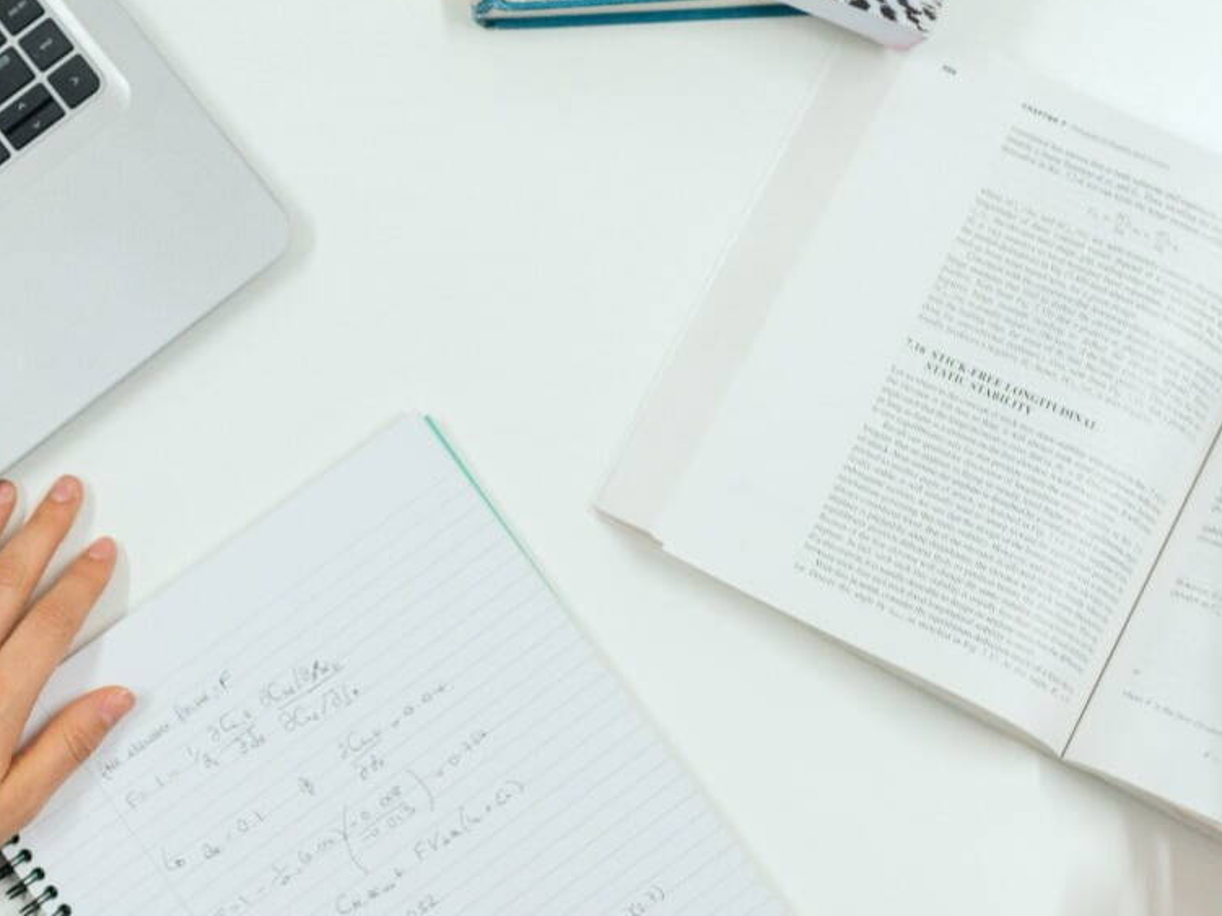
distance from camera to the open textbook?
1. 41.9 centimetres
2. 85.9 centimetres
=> 2.
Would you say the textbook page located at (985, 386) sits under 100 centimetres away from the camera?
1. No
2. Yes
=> 2.
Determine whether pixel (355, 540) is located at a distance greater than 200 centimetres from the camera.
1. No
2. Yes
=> 1.
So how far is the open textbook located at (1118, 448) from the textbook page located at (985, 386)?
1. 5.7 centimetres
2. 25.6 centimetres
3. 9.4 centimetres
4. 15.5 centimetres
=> 1.
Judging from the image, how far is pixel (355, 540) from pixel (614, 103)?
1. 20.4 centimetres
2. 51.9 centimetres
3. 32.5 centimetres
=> 1.
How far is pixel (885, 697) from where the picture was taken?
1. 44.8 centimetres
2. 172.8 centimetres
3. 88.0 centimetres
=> 3.
